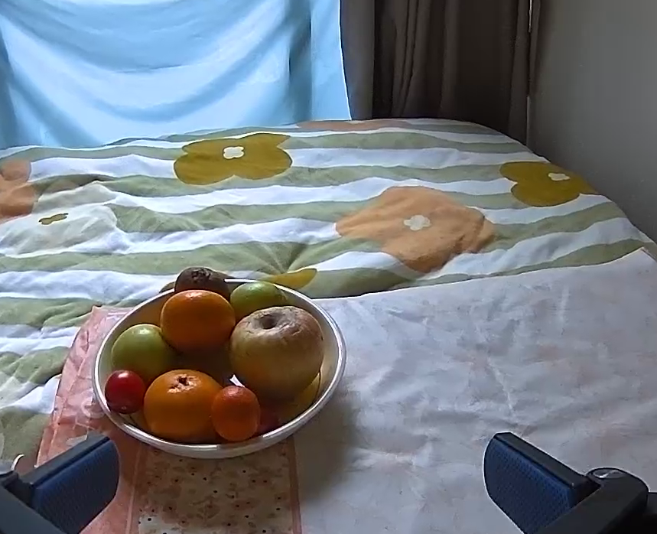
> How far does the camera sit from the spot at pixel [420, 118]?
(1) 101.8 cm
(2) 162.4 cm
(2)
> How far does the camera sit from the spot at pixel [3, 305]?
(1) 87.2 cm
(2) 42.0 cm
(1)
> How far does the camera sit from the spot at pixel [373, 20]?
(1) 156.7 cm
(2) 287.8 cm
(1)
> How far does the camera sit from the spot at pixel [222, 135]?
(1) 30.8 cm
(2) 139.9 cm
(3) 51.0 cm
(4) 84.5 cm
(2)
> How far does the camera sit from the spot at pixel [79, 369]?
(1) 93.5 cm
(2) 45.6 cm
(2)
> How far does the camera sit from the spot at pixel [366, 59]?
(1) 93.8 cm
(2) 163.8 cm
(2)
